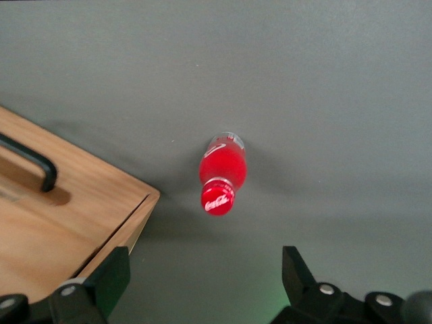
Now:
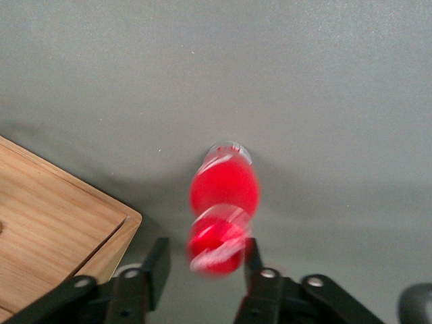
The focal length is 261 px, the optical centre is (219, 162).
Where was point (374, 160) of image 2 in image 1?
[340, 146]
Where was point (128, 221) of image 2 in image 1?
[150, 195]
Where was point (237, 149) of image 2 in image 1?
[231, 138]
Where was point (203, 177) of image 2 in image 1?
[207, 159]
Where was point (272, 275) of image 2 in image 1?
on the gripper
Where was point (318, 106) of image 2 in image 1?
[295, 104]
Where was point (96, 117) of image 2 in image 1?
[122, 115]
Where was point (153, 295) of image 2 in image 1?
on the gripper
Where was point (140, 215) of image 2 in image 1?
[159, 192]
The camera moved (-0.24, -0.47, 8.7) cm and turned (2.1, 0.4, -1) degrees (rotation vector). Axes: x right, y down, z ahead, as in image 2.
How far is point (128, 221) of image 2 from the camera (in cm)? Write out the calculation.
Match in image 1: (150, 195)
Lens distortion: small
With the camera's turn undone = (150, 195) rotated by (-2.1, -0.4, 1) degrees = (147, 204)
Disparity in x = 147 - 128 = 19 px
Pixels from centre = 147 - 219 = -72 px
Depth = (focal length * move right - pixels from centre * move ahead) / disparity = (261 * (-0.24) - (-72) * 8.7) / 19 = (-62.64 - (-626.4)) / 19 = 563.76 / 19 = 29.7 cm
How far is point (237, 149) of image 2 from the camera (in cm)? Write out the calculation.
Match in image 1: (231, 138)
Lens distortion: small
With the camera's turn undone = (231, 138) rotated by (-2.1, -0.4, 1) degrees = (229, 148)
Disparity in x = 229 - 237 = -8 px, too small to triangulate
Estimated depth ≈ 25.9 cm
